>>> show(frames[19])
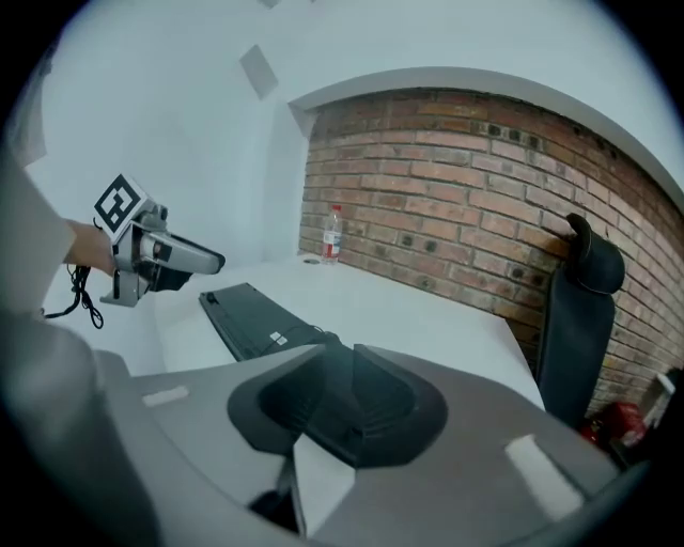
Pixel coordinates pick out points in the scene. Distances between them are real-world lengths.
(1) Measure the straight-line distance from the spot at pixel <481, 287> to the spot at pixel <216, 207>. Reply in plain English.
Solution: As the crow flies, the spot at pixel <481, 287> to the spot at pixel <216, 207> is 933 mm.
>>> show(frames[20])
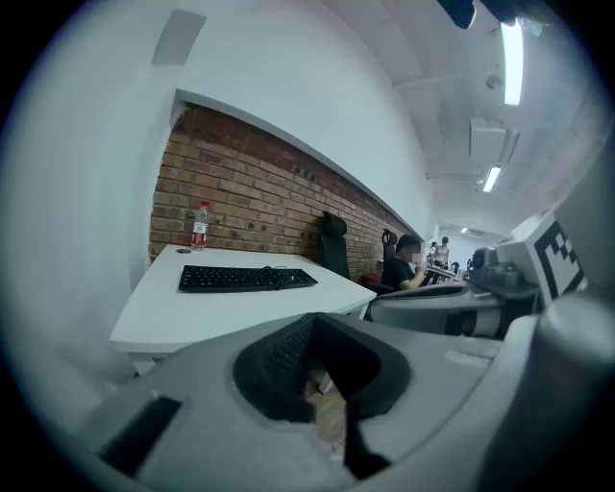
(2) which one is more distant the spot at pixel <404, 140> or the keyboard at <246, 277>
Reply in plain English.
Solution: Between the keyboard at <246, 277> and the spot at pixel <404, 140>, the one that lies farther from the camera is the spot at pixel <404, 140>.
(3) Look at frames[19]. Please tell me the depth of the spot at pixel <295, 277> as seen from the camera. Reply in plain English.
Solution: The picture puts the spot at pixel <295, 277> at a depth of 483 mm.
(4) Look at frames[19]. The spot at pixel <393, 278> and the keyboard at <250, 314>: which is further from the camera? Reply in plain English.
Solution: From the camera's viewpoint, the farther of the spot at pixel <393, 278> and the keyboard at <250, 314> is the spot at pixel <393, 278>.
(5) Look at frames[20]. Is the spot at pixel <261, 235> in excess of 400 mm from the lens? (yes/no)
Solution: yes
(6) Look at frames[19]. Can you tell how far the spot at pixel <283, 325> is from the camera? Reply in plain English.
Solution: The range from the camera to the spot at pixel <283, 325> is 241 mm.
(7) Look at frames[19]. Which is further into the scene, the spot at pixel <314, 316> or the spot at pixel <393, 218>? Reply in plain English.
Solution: Out of the spot at pixel <314, 316> and the spot at pixel <393, 218>, the one further from the camera is the spot at pixel <393, 218>.
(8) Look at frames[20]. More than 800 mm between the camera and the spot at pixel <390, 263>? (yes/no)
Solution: yes
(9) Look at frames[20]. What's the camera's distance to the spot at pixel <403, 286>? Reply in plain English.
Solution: The distance between the camera and the spot at pixel <403, 286> comes out to 1076 mm.
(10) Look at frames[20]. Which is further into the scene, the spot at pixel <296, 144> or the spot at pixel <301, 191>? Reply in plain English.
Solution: Of the spot at pixel <296, 144> and the spot at pixel <301, 191>, the one sitting further away is the spot at pixel <301, 191>.
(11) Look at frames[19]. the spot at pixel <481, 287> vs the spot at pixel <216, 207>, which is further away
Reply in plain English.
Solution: Looking at the spot at pixel <481, 287> and the spot at pixel <216, 207>, the one further back is the spot at pixel <216, 207>.
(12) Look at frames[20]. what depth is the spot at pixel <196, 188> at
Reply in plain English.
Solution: The spot at pixel <196, 188> sits 554 mm from the camera.
